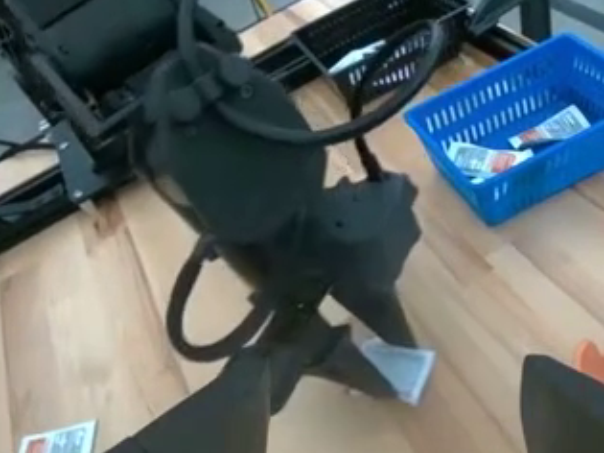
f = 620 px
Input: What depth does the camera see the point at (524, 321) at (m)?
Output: 0.393 m
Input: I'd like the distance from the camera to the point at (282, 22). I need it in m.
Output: 0.791 m
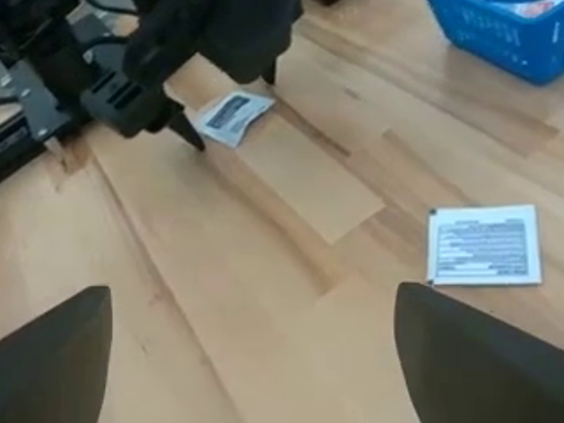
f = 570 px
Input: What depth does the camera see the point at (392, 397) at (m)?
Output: 0.266 m
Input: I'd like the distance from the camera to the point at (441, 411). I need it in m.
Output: 0.093 m
